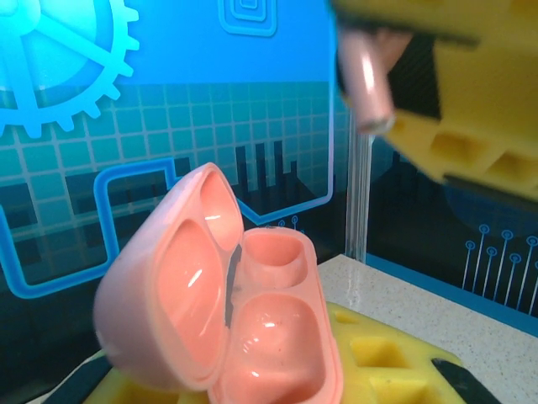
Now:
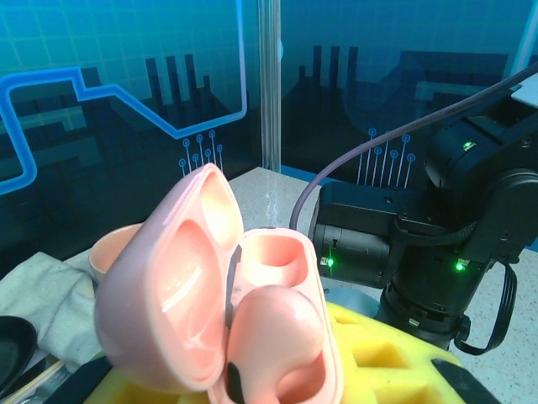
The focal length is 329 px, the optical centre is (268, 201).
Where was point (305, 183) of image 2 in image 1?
[396, 279]
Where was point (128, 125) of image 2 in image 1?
hidden
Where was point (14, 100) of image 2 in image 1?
[110, 191]
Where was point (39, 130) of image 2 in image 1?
[127, 219]
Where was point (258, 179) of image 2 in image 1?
[341, 270]
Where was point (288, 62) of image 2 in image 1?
[380, 146]
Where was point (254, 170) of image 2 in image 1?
[336, 258]
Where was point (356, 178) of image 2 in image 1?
[461, 281]
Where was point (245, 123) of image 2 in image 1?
[329, 207]
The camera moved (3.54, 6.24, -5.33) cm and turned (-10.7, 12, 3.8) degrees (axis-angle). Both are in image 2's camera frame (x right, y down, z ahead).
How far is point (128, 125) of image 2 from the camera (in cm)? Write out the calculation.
Match in image 1: hidden, so can't triangulate
Depth by eye ≈ 58.3 cm
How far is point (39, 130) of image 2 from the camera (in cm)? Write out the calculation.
Match in image 1: (127, 219)
Lens distortion: small
Corrected for the turn = (127, 219) rotated by (10.7, -12, -3.8) degrees = (34, 169)
Parallax in y = 169 - 130 = 39 px
Pixels from centre = 169 - 201 = -32 px
Depth = (focal length · move down - pixels from centre · move ahead) / parallax = (329 · 6.24 - (-32) · (-5.33)) / 39 = (2052.96 - 170.56) / 39 = 1882.4 / 39 = 48.3 cm
